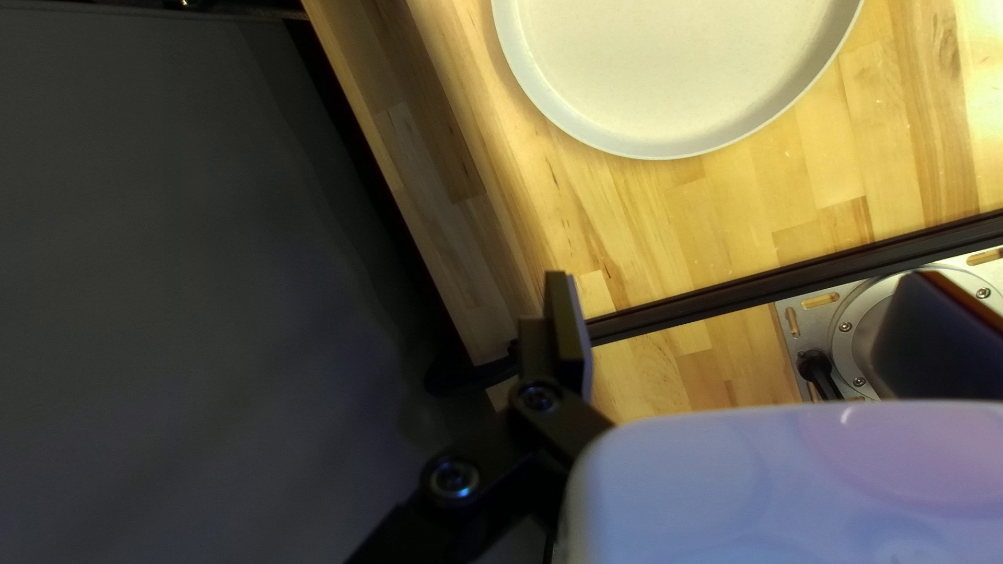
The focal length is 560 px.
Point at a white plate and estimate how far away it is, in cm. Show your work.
Pixel: (674, 71)
Edge pixels: (517, 80), (816, 80)
Apparent span = 816 - 517 = 299 px
Physical span ≈ 21.4 cm
Depth = focal length * physical span / apparent span = 560 * 21.4 / 299 = 40.1 cm
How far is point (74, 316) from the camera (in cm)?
32.1
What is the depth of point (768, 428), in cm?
7.6
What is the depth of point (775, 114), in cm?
40.7
